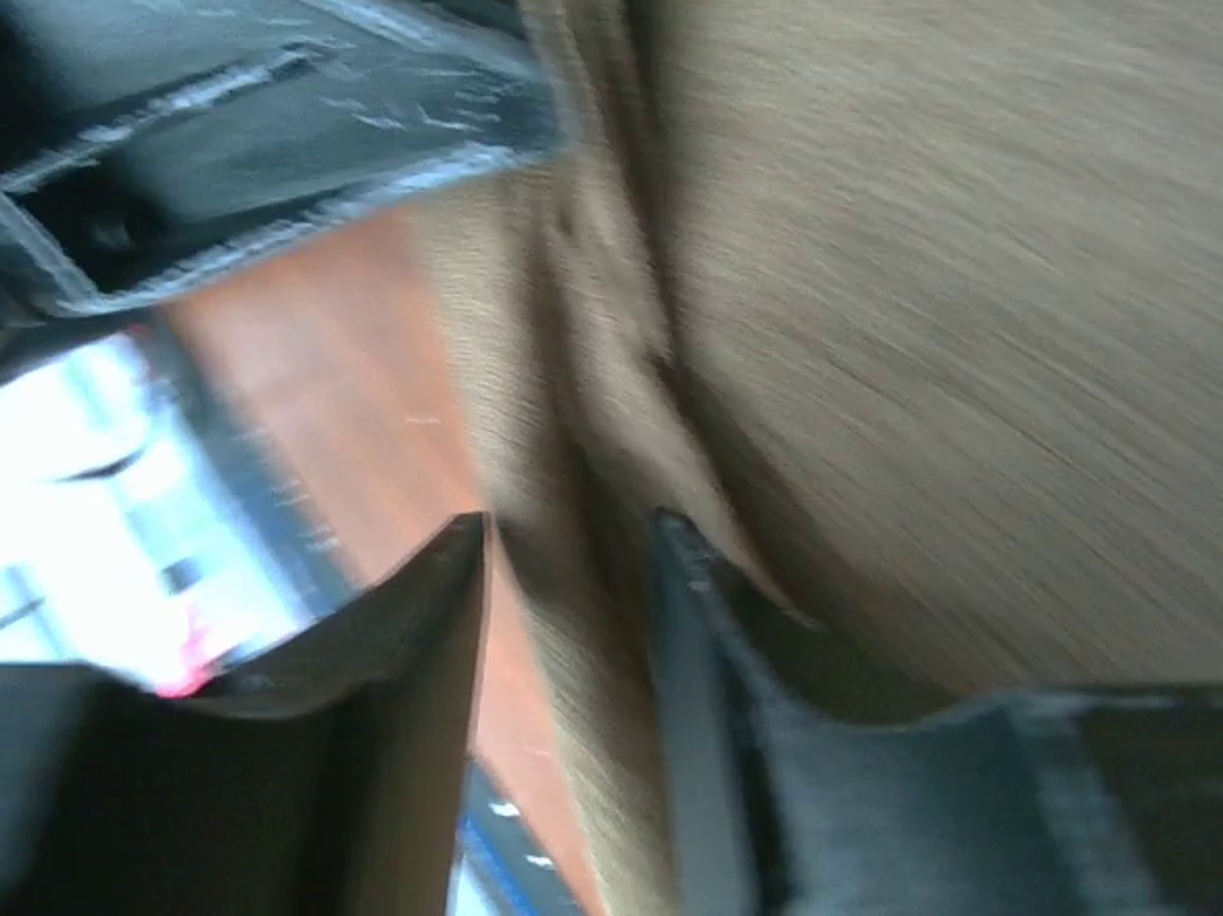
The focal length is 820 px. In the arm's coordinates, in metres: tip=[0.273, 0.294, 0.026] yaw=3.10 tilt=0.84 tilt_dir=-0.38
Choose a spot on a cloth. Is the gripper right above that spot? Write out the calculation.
Cloth: pixel (858, 291)
Where the gripper would land: (601, 503)
Error right in the image ≈ 0.038 m
Error up in the image ≈ 0.056 m
Image right, in the arm's axes = (cos(yaw), sin(yaw)) = (cos(3.10), sin(3.10)) = (-0.999, 0.042)
Image up, in the arm's axes = (-sin(yaw), cos(yaw)) = (-0.042, -0.999)
Move = error right × image right + error up × image up = 0.038 × (-0.999, 0.042) + 0.056 × (-0.042, -0.999) = (-0.040, -0.054) m
Target = tip + move = (0.273, 0.294) + (-0.040, -0.054) = (0.233, 0.240) m
Distance to move = √((-0.040)² + (-0.054)²) = 0.067 m
Lined up (within 0.02 m)? 0.067 ≥ 0.02, so no
